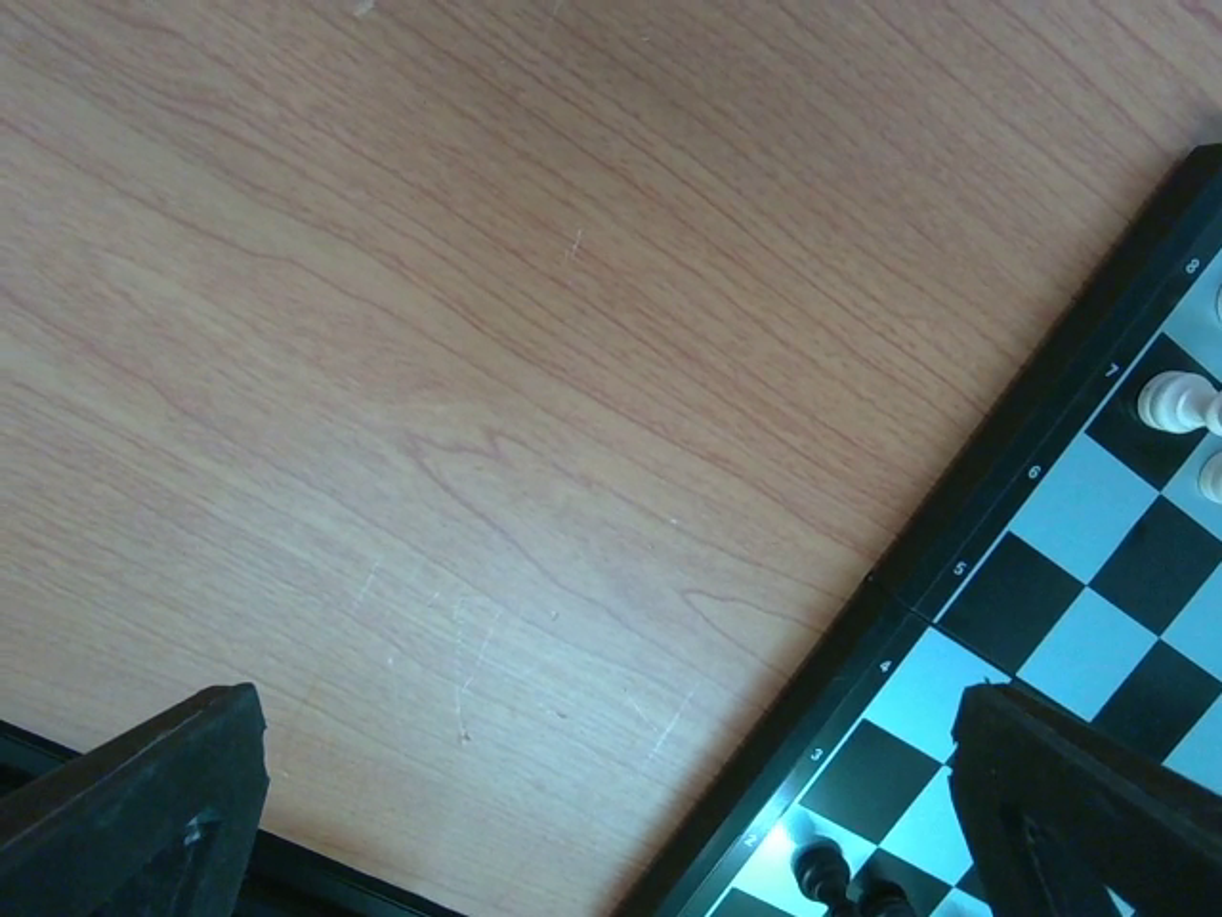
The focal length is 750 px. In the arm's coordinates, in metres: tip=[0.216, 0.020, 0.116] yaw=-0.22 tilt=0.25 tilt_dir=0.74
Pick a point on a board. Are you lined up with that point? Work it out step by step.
Board: pixel (1054, 572)
Spot straight below the gripper: (552, 505)
Gap right in the picture: about 0.135 m
Gap up in the picture: about -0.021 m
Picture right, in the arm's axes = (cos(yaw), sin(yaw)) = (cos(-0.22), sin(-0.22)) = (0.976, -0.218)
Picture up, in the arm's axes = (-sin(yaw), cos(yaw)) = (0.218, 0.976)
Move = gap right * picture right + gap up * picture up = 0.135 * (0.976, -0.218) + (-0.021) * (0.218, 0.976) = (0.127, -0.050) m
Goal = tip + move = (0.216, 0.020) + (0.127, -0.050) = (0.343, -0.030) m
Distance to move = sqrt(0.127^2 + (-0.050)^2) = 0.136 m
Lined up (within 0.02 m)? 0.136 >= 0.02, so no
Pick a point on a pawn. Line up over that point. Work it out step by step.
Pawn: pixel (1177, 402)
Spot straight below the gripper: (552, 505)
Gap right in the picture: about 0.155 m
Gap up in the picture: about 0.026 m
Picture right, in the arm's axes = (cos(yaw), sin(yaw)) = (cos(-0.22), sin(-0.22)) = (0.976, -0.218)
Picture up, in the arm's axes = (-sin(yaw), cos(yaw)) = (0.218, 0.976)
Move = gap right * picture right + gap up * picture up = 0.155 * (0.976, -0.218) + 0.026 * (0.218, 0.976) = (0.157, -0.008) m
Goal = tip + move = (0.216, 0.020) + (0.157, -0.008) = (0.373, 0.012) m
Distance to move = sqrt(0.157^2 + (-0.008)^2) = 0.157 m
Lined up already (within 0.02 m)? 0.157 >= 0.02, so no
